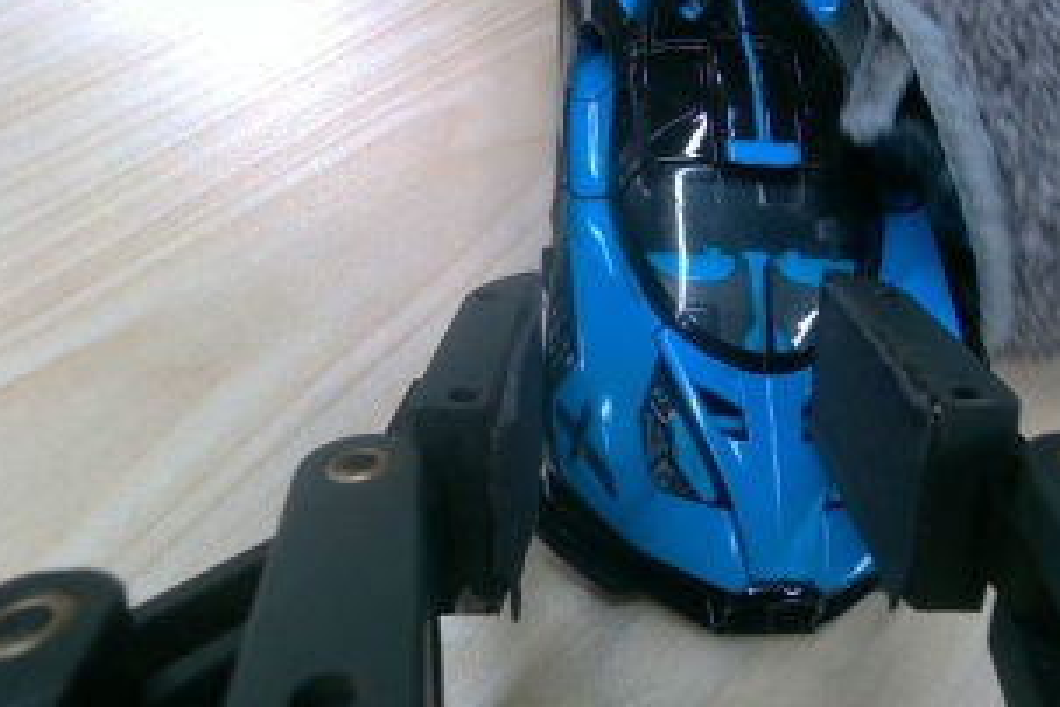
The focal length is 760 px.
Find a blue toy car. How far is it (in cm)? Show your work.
Location: (725, 201)
Opposite edges: (554, 247), (939, 252)
Apparent size = sqrt((939 - 554)**2 + (252 - 247)**2) = 385 px
Actual size ~ 5.5 cm
Distance = focal length * actual size / apparent size = 760 * 5.5 / 385 = 10.9 cm
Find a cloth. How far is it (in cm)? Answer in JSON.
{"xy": [1037, 33], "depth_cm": 11.9}
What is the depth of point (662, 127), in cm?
11.4
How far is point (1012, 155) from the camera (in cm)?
11.4
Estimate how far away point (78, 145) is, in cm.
15.5
